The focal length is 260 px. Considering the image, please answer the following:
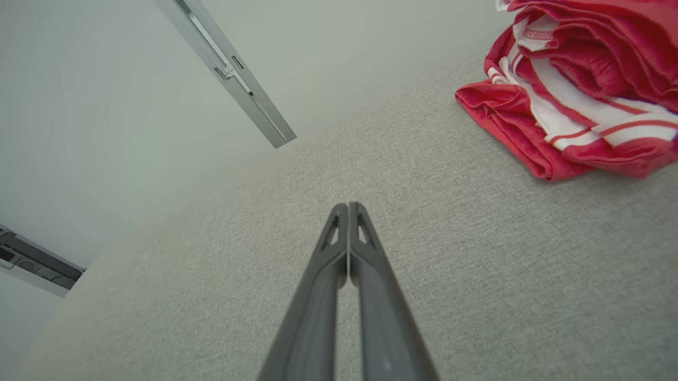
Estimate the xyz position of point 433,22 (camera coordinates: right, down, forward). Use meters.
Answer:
(0.229, -0.405, 0.621)

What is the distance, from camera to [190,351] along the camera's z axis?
0.732 feet

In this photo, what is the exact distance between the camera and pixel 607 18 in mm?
141

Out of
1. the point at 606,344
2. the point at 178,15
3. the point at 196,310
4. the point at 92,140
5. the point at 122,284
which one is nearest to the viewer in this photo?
the point at 606,344

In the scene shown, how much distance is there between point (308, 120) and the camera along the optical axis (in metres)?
0.74

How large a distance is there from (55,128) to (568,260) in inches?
42.52

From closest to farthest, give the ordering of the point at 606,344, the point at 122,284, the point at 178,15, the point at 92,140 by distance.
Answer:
1. the point at 606,344
2. the point at 122,284
3. the point at 178,15
4. the point at 92,140

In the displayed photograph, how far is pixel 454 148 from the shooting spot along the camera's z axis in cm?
23.5

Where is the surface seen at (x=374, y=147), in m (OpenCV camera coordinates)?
(0.041, -0.047, 0.294)

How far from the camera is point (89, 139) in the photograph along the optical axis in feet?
2.35

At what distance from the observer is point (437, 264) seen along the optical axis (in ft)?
0.57

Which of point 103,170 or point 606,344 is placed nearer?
point 606,344

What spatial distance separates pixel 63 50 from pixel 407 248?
88.0 centimetres

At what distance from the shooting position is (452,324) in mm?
150

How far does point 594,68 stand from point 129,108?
896 millimetres

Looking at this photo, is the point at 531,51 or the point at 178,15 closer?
the point at 531,51

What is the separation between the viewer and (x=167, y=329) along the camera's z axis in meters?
0.26

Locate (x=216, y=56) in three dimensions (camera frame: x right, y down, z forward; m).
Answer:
(-0.291, -0.322, 0.624)

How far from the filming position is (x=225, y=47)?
61.3 centimetres

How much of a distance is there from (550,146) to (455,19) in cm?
60.5

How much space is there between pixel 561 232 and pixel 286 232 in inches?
8.57

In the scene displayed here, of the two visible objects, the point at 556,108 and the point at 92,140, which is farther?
the point at 92,140

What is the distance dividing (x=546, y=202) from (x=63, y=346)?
0.59 metres
